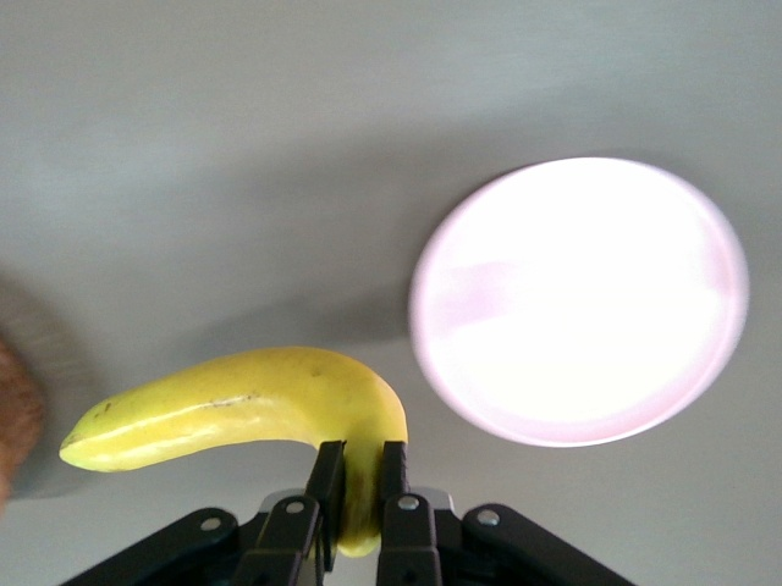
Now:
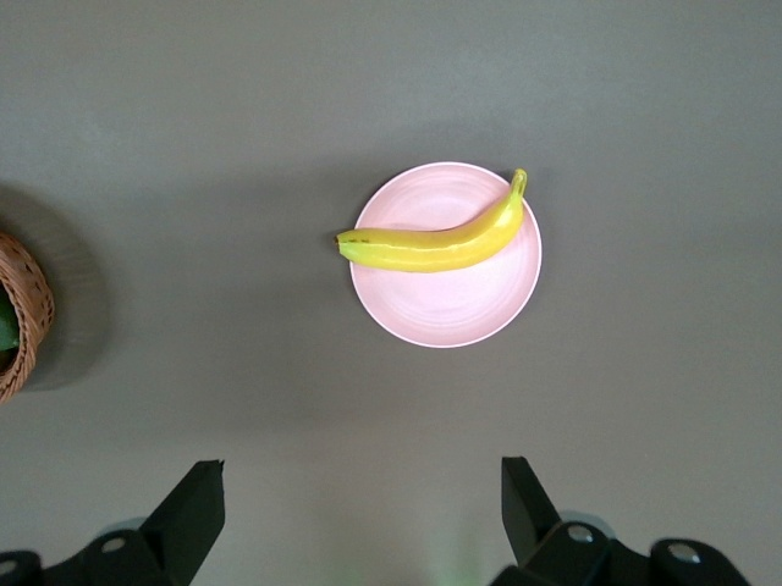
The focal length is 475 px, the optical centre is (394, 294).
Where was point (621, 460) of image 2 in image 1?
out of view
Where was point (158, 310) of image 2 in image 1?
hidden
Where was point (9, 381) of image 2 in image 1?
out of view
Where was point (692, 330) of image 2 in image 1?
out of view
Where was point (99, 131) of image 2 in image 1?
[50, 173]
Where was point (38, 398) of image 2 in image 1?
[44, 507]
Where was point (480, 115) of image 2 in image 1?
[617, 75]
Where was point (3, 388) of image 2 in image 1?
out of view
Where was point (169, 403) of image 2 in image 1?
hidden
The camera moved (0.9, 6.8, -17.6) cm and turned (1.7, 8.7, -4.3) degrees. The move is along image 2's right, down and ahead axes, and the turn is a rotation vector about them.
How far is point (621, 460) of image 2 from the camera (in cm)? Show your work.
Match in image 1: out of view, so can't triangulate
Depth by eye ≈ 59.5 cm
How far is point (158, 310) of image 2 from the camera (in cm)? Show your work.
Match in image 1: hidden, so can't triangulate
Depth by eye ≈ 53.8 cm
